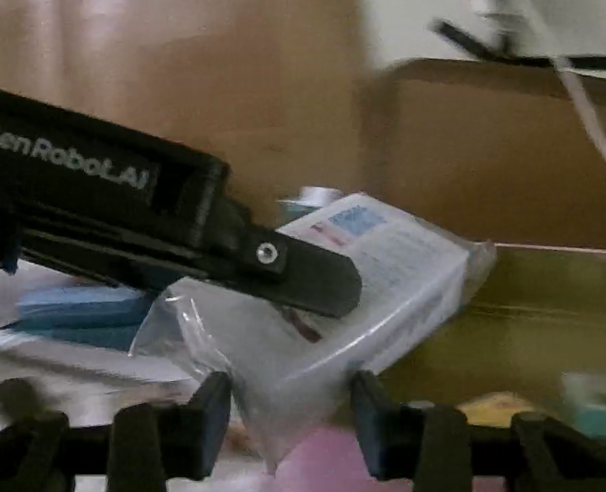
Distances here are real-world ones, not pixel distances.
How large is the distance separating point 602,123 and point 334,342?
46.9 cm

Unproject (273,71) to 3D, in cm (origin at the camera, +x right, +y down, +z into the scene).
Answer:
(-3.3, -20.1, 56.1)

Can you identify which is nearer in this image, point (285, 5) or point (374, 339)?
point (374, 339)

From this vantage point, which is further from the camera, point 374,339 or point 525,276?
point 525,276

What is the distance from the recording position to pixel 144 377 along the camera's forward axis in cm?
37.7

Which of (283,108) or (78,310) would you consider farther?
(283,108)

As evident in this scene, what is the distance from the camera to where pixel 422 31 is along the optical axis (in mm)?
519

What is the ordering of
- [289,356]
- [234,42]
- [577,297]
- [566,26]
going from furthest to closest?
1. [234,42]
2. [566,26]
3. [577,297]
4. [289,356]

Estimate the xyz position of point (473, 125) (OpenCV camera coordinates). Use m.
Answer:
(0.179, -0.127, 0.501)

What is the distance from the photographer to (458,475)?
6.6 centimetres

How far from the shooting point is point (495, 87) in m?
0.488

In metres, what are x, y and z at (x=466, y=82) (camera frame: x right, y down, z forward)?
(0.174, -0.174, 0.499)

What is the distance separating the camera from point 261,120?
579 mm

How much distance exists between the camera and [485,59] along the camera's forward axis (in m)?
0.504

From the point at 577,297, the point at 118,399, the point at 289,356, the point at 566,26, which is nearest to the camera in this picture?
the point at 289,356

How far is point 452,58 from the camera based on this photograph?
1.697ft

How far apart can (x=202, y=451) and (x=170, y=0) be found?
24.12 inches

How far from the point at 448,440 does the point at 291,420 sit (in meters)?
0.055

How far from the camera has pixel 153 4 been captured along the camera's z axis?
22.70 inches

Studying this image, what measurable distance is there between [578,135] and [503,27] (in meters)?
0.144

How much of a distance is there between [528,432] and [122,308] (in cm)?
47.3

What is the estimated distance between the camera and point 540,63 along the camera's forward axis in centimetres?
48.6

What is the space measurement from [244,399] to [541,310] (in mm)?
384
